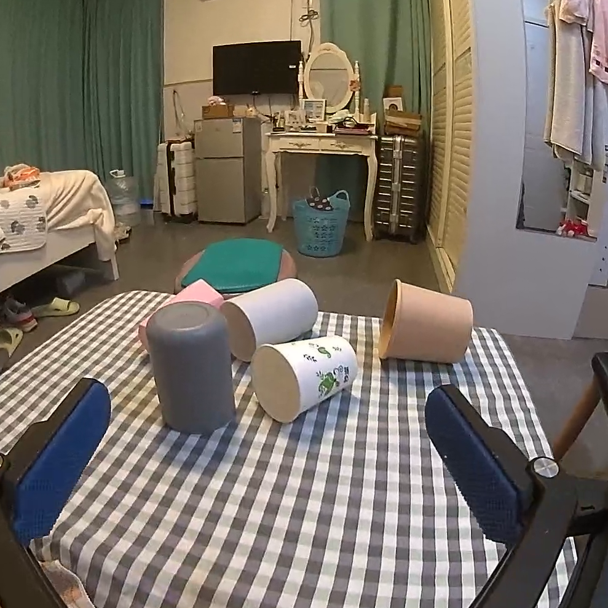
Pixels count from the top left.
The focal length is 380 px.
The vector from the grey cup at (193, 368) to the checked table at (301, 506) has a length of 13.3 centimeters.
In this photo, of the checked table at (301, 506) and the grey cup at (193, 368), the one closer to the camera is the checked table.
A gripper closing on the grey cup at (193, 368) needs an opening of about 6.6 centimeters.
